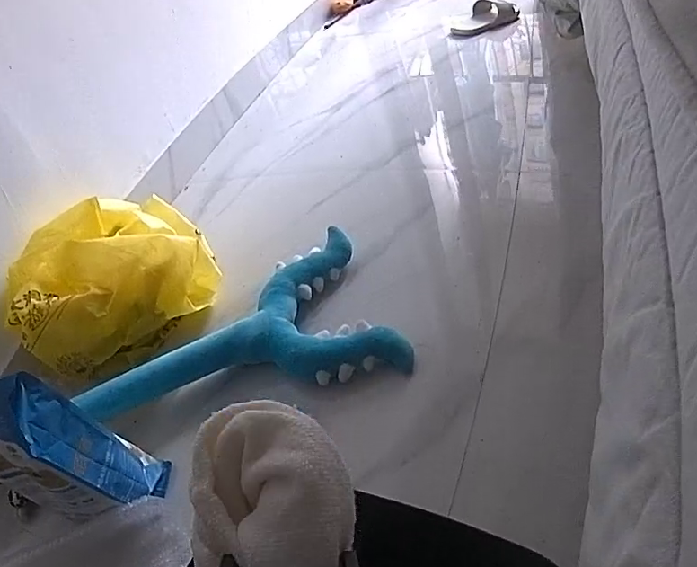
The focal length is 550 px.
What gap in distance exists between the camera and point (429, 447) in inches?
23.38

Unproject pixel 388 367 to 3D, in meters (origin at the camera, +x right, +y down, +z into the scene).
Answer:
(0.050, 0.105, 0.688)

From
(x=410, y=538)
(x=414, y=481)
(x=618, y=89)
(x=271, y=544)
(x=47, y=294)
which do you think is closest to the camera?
(x=271, y=544)

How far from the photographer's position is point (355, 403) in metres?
0.661

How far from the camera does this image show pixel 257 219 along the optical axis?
100.0 centimetres

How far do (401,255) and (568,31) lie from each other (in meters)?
0.777

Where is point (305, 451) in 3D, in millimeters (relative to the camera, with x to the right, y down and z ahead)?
(-9, 35, 112)

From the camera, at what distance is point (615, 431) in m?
0.252

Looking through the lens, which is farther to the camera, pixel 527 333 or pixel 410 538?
pixel 527 333

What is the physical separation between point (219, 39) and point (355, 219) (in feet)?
2.381

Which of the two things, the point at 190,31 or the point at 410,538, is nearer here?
the point at 410,538

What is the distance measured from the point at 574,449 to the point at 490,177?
0.517 m

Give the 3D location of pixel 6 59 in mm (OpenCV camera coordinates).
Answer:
(-547, -422, 757)

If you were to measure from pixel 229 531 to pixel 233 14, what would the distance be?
4.898 ft

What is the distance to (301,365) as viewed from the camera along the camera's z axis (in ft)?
2.242

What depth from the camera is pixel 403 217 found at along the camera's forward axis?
89.7 cm

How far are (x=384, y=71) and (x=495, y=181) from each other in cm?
58.4

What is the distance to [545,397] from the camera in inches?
23.73

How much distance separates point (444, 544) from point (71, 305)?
66.8 centimetres

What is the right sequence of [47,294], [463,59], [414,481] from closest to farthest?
[414,481] < [47,294] < [463,59]

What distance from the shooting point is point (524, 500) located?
1.711 feet

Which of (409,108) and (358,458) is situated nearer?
(358,458)

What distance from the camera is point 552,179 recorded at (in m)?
0.884
